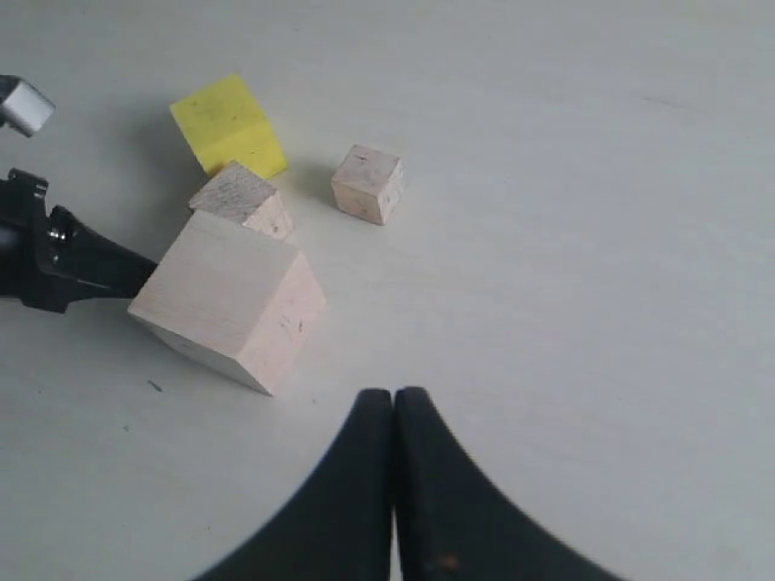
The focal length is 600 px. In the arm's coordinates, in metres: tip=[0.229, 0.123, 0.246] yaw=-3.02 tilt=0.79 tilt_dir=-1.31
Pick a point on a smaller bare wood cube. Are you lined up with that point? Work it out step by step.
Smaller bare wood cube: pixel (237, 194)
Going straight down, the gripper lands at: (442, 505)
Error right in the picture ≈ -0.136 m
Error up in the picture ≈ 0.204 m
Picture right, in the arm's axes = (cos(yaw), sin(yaw)) = (cos(-3.02), sin(-3.02)) = (-0.993, -0.121)
Picture up, in the arm's axes = (-sin(yaw), cos(yaw)) = (0.121, -0.993)
Move = error right * picture right + error up * picture up = -0.136 * (-0.993, -0.121) + 0.204 * (0.121, -0.993) = (0.160, -0.186) m
New position = tip + move = (0.229, 0.123) + (0.160, -0.186) = (0.389, -0.063) m
Length of the move = sqrt(0.160^2 + (-0.186)^2) = 0.245 m
Lined up (within 0.02 m)? 0.245 >= 0.02, so no
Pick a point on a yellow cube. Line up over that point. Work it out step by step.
Yellow cube: pixel (224, 126)
Going straight down, the gripper lands at: (442, 505)
Error right in the picture ≈ -0.154 m
Error up in the picture ≈ 0.265 m
Picture right, in the arm's axes = (cos(yaw), sin(yaw)) = (cos(-3.02), sin(-3.02)) = (-0.993, -0.121)
Picture up, in the arm's axes = (-sin(yaw), cos(yaw)) = (0.121, -0.993)
Move = error right * picture right + error up * picture up = -0.154 * (-0.993, -0.121) + 0.265 * (0.121, -0.993) = (0.185, -0.245) m
New position = tip + move = (0.229, 0.123) + (0.185, -0.245) = (0.414, -0.122) m
Length of the move = sqrt(0.185^2 + (-0.245)^2) = 0.307 m
Already lined up (within 0.02 m)? 0.307 >= 0.02, so no
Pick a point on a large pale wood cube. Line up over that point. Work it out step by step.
Large pale wood cube: pixel (233, 297)
Going straight down, the gripper lands at: (442, 505)
Error right in the picture ≈ -0.117 m
Error up in the picture ≈ 0.112 m
Picture right, in the arm's axes = (cos(yaw), sin(yaw)) = (cos(-3.02), sin(-3.02)) = (-0.993, -0.121)
Picture up, in the arm's axes = (-sin(yaw), cos(yaw)) = (0.121, -0.993)
Move = error right * picture right + error up * picture up = -0.117 * (-0.993, -0.121) + 0.112 * (0.121, -0.993) = (0.130, -0.097) m
New position = tip + move = (0.229, 0.123) + (0.130, -0.097) = (0.359, 0.026) m
Length of the move = sqrt(0.130^2 + (-0.097)^2) = 0.162 m
Already lined up (within 0.02 m)? 0.162 >= 0.02, so no
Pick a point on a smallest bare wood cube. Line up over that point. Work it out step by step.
Smallest bare wood cube: pixel (367, 182)
Going straight down, the gripper lands at: (442, 505)
Error right in the picture ≈ -0.047 m
Error up in the picture ≈ 0.219 m
Picture right, in the arm's axes = (cos(yaw), sin(yaw)) = (cos(-3.02), sin(-3.02)) = (-0.993, -0.121)
Picture up, in the arm's axes = (-sin(yaw), cos(yaw)) = (0.121, -0.993)
Move = error right * picture right + error up * picture up = -0.047 * (-0.993, -0.121) + 0.219 * (0.121, -0.993) = (0.073, -0.212) m
New position = tip + move = (0.229, 0.123) + (0.073, -0.212) = (0.302, -0.089) m
Length of the move = sqrt(0.073^2 + (-0.212)^2) = 0.224 m
Already lined up (within 0.02 m)? 0.224 >= 0.02, so no
